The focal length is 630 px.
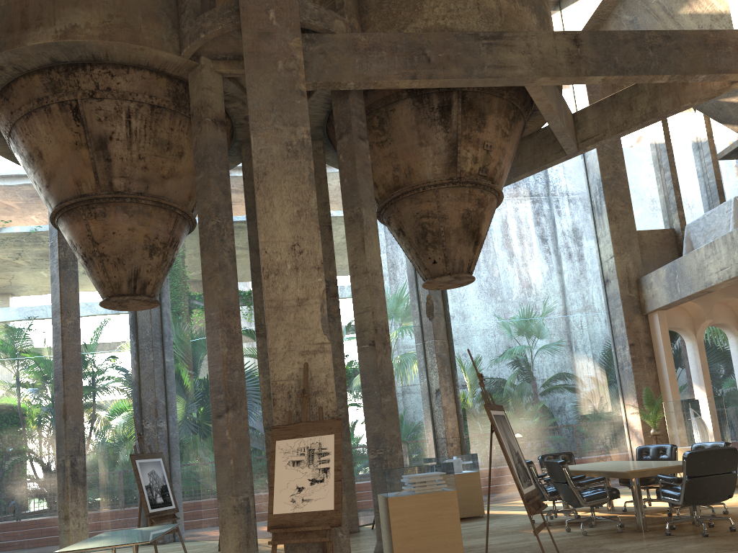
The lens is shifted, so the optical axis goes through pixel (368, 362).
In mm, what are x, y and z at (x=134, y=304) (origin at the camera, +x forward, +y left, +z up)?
(9154, 3391, 826)

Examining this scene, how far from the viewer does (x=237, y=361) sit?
7714 millimetres

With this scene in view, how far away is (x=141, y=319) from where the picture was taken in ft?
38.2

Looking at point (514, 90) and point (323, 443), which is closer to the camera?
point (323, 443)

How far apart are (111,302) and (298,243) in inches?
150

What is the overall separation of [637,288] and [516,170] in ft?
11.9

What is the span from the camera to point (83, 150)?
26.8 feet

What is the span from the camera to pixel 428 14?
8.15 m

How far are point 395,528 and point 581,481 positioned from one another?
2.38 meters

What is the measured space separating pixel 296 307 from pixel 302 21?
3713 millimetres

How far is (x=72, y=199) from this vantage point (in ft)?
27.5

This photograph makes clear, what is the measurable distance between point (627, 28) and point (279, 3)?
888 cm

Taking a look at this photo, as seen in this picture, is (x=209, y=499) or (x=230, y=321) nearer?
(x=230, y=321)

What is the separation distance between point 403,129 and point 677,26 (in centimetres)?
670

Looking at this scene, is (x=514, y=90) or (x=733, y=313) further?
(x=733, y=313)

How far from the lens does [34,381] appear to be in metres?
41.6

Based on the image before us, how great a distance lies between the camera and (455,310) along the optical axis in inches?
2060

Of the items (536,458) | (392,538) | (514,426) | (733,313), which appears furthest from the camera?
(536,458)

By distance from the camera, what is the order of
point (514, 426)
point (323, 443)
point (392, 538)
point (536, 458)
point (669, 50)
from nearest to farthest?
point (323, 443) < point (392, 538) < point (669, 50) < point (514, 426) < point (536, 458)

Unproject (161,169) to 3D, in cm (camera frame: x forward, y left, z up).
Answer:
(856, 281, 260)

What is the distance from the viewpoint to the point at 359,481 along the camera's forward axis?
145 feet

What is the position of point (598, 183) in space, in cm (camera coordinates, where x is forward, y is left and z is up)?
(1294, -469, 366)

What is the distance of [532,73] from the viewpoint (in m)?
8.07
